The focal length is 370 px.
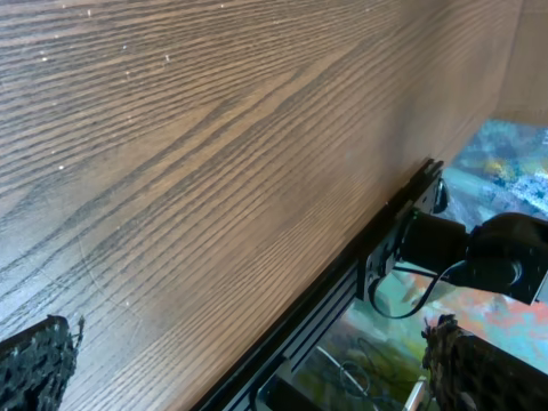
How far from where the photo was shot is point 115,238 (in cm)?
17.7

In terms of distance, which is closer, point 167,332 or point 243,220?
point 167,332

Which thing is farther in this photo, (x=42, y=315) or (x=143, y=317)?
(x=143, y=317)

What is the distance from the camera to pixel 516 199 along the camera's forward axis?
91.6 cm

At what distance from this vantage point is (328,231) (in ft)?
1.169

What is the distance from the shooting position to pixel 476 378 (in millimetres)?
79

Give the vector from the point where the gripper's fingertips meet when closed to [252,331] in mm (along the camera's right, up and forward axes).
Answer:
(-12, -70, 209)

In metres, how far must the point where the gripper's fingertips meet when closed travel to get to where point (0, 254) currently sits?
0.110

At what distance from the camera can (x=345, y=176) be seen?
0.350 m

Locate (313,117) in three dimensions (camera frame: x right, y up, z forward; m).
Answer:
(0.029, 0.066, 0.279)

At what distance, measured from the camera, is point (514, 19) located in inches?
27.65

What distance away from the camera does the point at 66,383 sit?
0.091 m

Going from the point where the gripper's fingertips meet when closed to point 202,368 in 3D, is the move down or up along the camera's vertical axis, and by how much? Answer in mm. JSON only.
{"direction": "down", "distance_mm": 83}

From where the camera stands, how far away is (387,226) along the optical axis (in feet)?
1.381

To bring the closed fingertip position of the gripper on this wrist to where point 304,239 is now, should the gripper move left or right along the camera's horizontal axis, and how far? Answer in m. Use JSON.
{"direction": "right", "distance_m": 0.032}

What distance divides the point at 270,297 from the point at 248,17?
209 mm

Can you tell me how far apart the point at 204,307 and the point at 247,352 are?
83mm

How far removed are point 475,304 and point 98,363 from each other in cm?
128.4

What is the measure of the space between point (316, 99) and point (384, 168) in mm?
175

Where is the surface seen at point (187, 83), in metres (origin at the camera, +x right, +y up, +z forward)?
(-0.043, 0.060, 0.183)

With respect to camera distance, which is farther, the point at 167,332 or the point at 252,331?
the point at 252,331

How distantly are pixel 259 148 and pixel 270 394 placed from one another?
0.663ft

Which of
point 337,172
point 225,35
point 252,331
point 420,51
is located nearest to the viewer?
point 225,35

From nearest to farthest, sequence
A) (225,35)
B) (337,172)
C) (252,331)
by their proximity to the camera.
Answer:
(225,35) → (252,331) → (337,172)

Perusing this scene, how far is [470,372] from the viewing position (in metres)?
0.081

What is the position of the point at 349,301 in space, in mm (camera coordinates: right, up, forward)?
(82, -105, 409)

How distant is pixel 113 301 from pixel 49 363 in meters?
0.109
